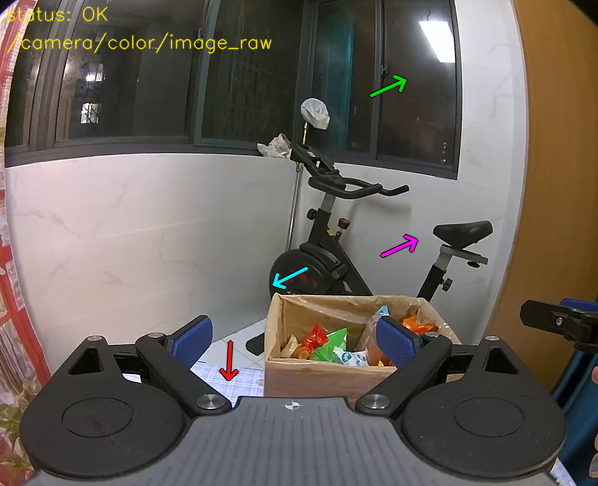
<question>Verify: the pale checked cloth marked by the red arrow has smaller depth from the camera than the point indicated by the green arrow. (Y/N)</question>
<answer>Y</answer>
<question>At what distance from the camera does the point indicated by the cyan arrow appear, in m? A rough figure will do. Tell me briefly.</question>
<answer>Roughly 1.7m.</answer>
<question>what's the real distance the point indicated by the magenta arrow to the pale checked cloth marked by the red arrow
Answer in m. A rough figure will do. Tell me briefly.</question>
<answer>About 1.2m.</answer>
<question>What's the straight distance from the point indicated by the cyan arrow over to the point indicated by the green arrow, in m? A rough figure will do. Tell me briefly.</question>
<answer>approx 1.5m</answer>
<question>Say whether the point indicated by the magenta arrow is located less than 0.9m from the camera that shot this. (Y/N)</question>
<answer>N</answer>
